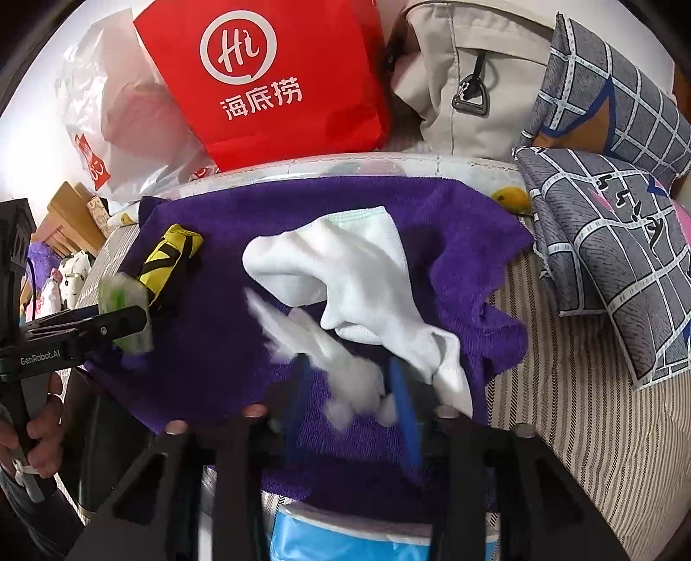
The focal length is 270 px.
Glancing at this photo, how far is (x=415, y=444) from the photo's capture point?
6.6 centimetres

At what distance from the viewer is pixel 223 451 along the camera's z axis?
5.6 centimetres

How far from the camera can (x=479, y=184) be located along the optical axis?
17.0cm

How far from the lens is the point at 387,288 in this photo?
0.392 ft

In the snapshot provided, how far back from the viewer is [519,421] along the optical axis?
0.122 m

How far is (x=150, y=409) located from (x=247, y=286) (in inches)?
4.90

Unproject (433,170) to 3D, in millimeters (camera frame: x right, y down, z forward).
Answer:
(62, -92, 179)

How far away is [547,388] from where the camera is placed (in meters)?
0.125

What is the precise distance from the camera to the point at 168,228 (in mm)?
241

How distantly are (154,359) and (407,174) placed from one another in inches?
10.17

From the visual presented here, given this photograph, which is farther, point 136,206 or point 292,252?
point 136,206

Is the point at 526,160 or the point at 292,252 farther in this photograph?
the point at 526,160

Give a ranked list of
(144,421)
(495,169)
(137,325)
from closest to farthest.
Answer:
(144,421)
(137,325)
(495,169)

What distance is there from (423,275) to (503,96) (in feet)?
0.572

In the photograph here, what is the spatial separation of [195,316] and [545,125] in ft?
1.076

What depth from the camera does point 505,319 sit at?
10.8 cm

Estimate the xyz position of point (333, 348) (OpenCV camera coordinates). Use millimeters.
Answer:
(-9, 28, 133)

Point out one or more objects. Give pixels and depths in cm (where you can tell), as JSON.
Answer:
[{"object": "purple towel", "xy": [242, 328], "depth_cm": 18.0}, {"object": "crumpled white tissue", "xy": [346, 380]}, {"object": "blue packet", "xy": [346, 540]}, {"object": "green tissue pack", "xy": [135, 344], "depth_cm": 15.2}, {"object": "beige backpack", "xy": [467, 82], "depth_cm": 15.9}, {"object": "white sock", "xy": [359, 276], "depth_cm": 11.5}]
